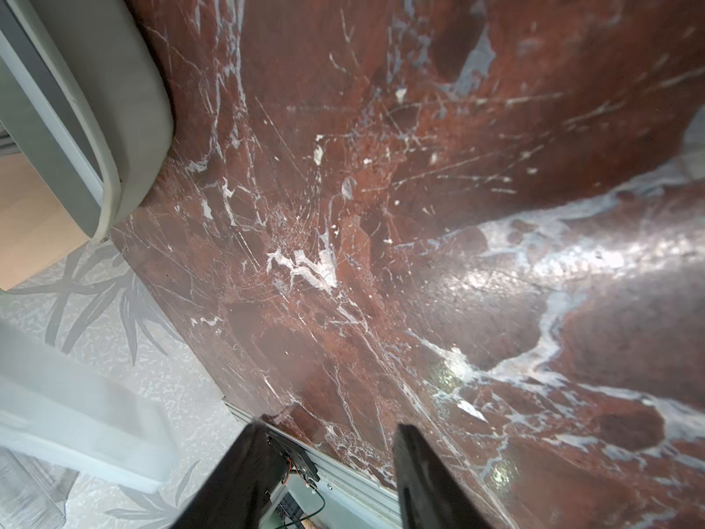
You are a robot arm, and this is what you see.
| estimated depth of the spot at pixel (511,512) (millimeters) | 209 |
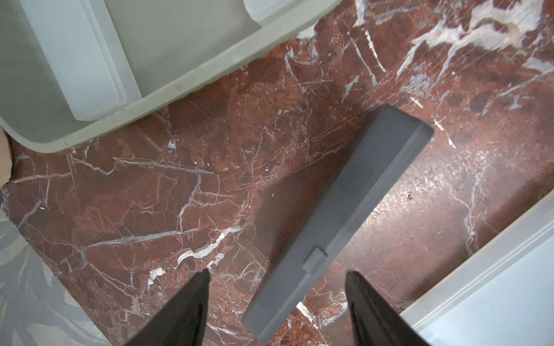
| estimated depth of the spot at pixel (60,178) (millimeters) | 275 |
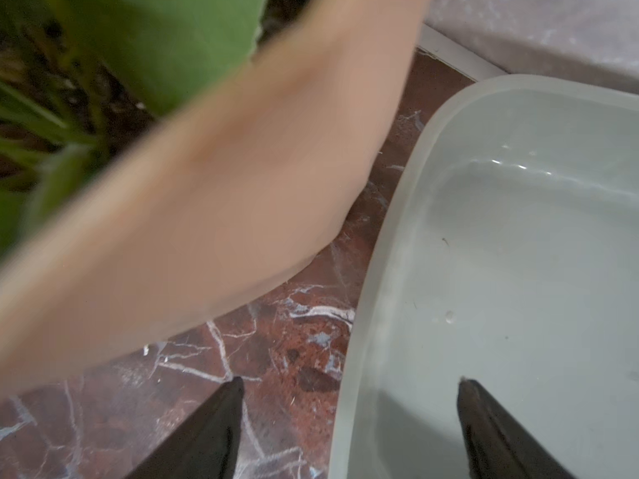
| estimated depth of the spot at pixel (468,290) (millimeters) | 181 |
